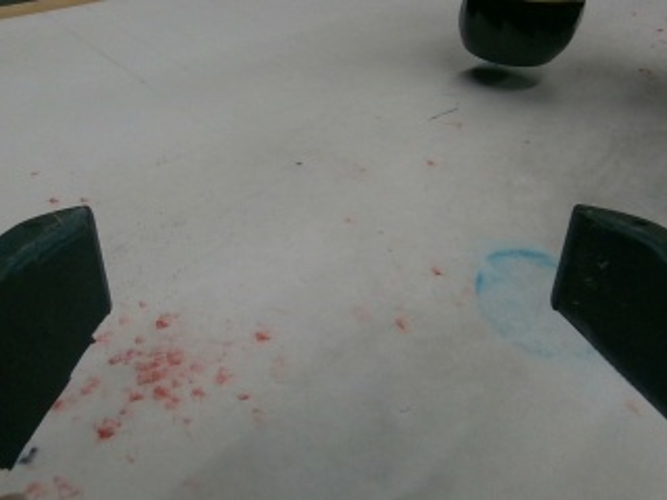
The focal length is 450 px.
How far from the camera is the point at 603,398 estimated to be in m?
0.134

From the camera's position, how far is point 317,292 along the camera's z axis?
0.153m

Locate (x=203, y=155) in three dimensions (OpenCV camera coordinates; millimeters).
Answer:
(-61, -45, 208)

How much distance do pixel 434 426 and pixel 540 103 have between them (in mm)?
225

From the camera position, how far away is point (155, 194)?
18.4 centimetres

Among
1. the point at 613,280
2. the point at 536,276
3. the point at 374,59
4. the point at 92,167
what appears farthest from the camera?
the point at 374,59

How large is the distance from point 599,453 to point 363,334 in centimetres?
7.0

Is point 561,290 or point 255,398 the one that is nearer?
point 561,290

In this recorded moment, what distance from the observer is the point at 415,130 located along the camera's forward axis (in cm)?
24.0

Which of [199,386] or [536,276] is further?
[536,276]

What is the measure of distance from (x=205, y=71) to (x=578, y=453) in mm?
269

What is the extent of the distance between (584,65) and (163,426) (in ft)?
1.153

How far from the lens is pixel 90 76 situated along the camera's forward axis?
10.25 inches

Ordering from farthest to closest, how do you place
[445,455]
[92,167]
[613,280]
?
[92,167] > [445,455] > [613,280]

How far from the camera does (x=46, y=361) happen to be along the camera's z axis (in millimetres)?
65

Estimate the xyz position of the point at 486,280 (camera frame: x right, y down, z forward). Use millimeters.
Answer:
(55, 11, 165)

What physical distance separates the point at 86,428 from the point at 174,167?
0.395ft

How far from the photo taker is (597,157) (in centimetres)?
23.4

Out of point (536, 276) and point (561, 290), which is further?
point (536, 276)

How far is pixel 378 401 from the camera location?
0.416 ft

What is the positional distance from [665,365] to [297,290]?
106 millimetres

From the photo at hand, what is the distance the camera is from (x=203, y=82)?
10.42 inches

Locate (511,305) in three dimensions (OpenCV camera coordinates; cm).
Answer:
(6.1, 1.9, 15.7)
